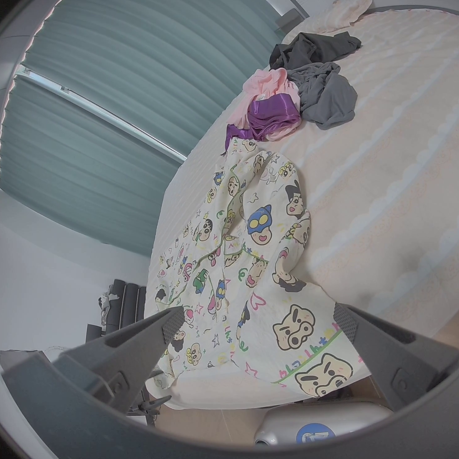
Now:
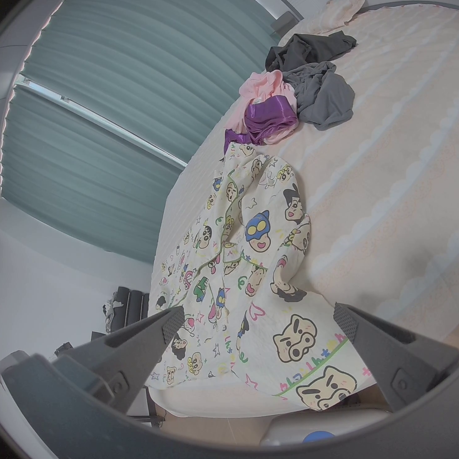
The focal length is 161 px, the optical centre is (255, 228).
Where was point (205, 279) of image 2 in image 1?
[205, 271]
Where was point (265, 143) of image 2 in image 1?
[267, 139]
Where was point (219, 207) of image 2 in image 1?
[220, 201]
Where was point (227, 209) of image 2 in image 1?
[229, 203]
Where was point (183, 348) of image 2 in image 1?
[181, 340]
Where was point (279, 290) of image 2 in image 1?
[280, 280]
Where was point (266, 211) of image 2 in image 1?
[269, 206]
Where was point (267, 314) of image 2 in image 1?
[267, 304]
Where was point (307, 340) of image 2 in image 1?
[306, 329]
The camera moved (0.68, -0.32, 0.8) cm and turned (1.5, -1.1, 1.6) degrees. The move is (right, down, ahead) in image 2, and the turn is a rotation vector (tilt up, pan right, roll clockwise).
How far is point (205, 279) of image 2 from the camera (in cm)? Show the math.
In image 1: (205, 271)
Lens distortion: small
Corrected for the turn = (205, 271) rotated by (-1.5, 1.1, -1.6) degrees = (209, 277)
Disparity in x = 209 - 205 = 4 px, too small to triangulate
Depth ≈ 31.4 cm
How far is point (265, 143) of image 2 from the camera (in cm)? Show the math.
In image 1: (267, 139)
Lens distortion: too large to triangulate
Depth ≈ 36.4 cm
